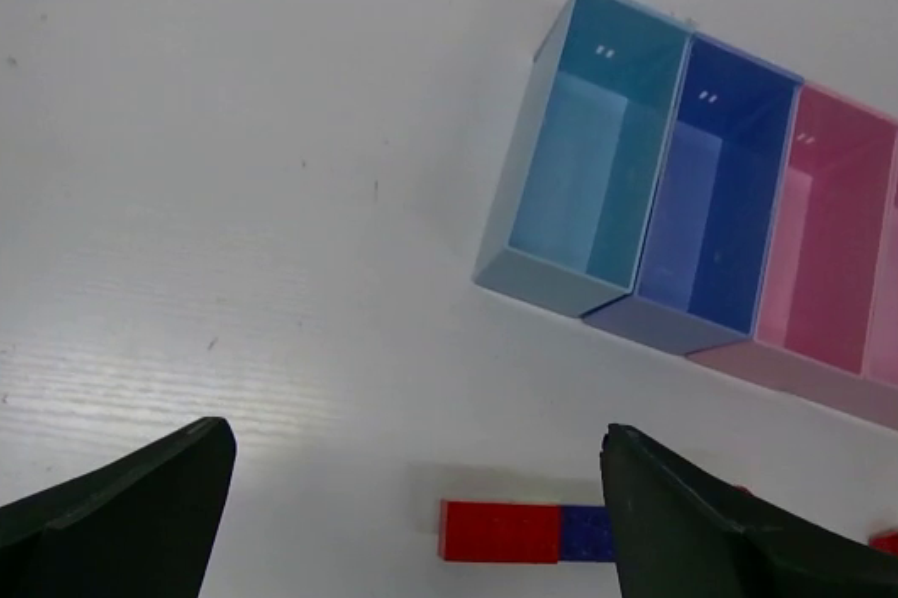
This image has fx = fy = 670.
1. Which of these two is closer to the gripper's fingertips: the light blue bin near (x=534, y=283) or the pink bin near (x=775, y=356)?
light blue bin
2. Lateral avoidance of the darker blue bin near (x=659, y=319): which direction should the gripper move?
left
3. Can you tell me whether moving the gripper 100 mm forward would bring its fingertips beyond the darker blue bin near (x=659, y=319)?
nope
